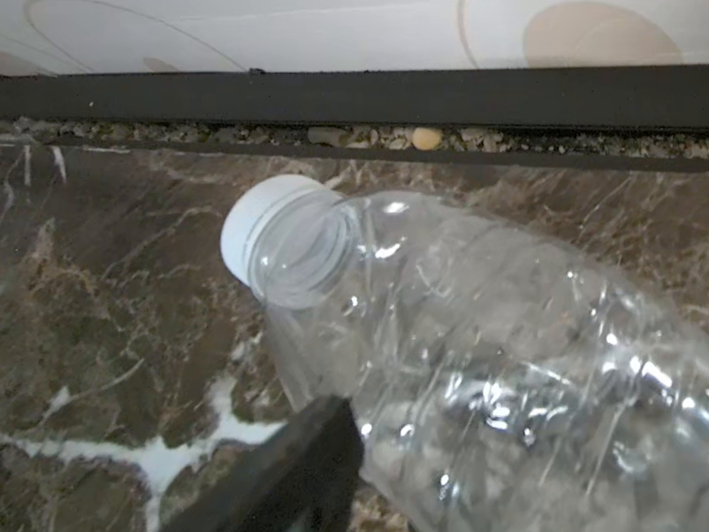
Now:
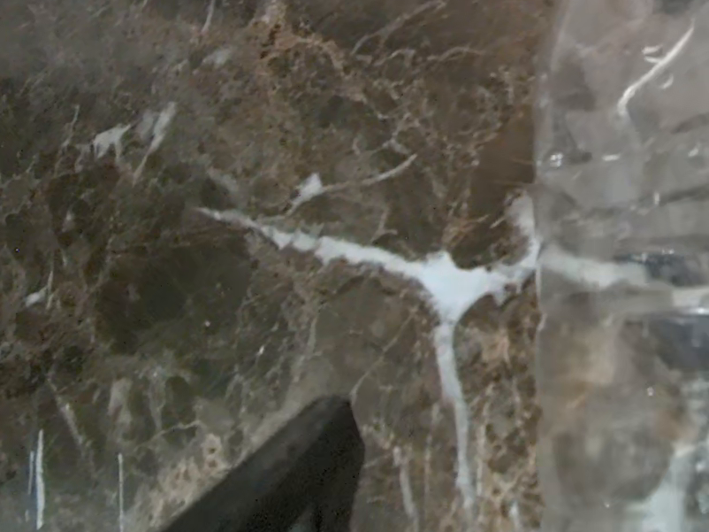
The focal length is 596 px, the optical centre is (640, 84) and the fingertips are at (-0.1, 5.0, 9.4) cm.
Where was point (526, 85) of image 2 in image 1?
[226, 291]
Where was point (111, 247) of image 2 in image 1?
out of view
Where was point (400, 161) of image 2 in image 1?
[132, 365]
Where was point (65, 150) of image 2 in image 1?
out of view
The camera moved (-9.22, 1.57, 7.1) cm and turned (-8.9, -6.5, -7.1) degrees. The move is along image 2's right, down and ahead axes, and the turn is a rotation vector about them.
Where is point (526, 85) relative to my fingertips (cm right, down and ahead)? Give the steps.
Same point in image 1: (226, 291)
Lens distortion: small
Corrected for the turn = (226, 291) rotated by (8.9, 6.5, 7.1) degrees = (316, 139)
Parallax in x = 316 - 526 = -210 px
Pixels from centre = 316 - 640 = -324 px
Depth = (focal length * move right - pixels from centre * move ahead) / parallax = (596 * (-9.22) - (-324) * 7.1) / (-210) = (-5495.12 - (-2300.4)) / (-210) = -3194.72 / (-210) = 15.2 cm
Right of the camera = (x - centre x) * depth / focal length = (526 - 640) * 15.2 / 596 = -2.9 cm
Down from the camera = (y - centre y) * depth / focal length = (85 - 84) * 15.2 / 596 = 0.0 cm
From the fingertips = (right, down, depth) - fingertips = (-2.9, 0.0, 15.2) - (-0.1, 5.0, 9.4) = (-2.8, -5.0, 5.8) cm
If I closed now, would that point be between the fingertips? no
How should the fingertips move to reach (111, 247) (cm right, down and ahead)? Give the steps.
Same point in image 1: out of view, so can't triangulate
Depth: about 19.8 cm
Right of the camera: about -17.6 cm
Down from the camera: about 5.1 cm
From the fingertips = (right, down, depth) - fingertips = (-17.6, 5.1, 19.8) - (-0.1, 5.0, 9.4) = (-17.5, 0.1, 10.4) cm
If I closed now, would that point be between the fingertips? no
